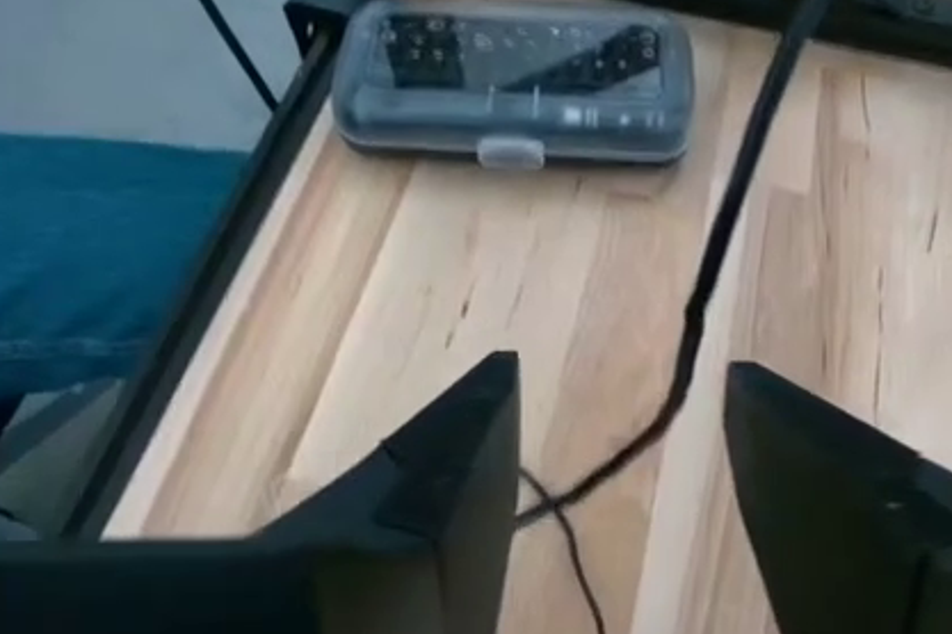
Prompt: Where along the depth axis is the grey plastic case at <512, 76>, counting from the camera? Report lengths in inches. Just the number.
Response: 12.6

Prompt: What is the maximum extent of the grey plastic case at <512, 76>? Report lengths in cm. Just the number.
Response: 15.7

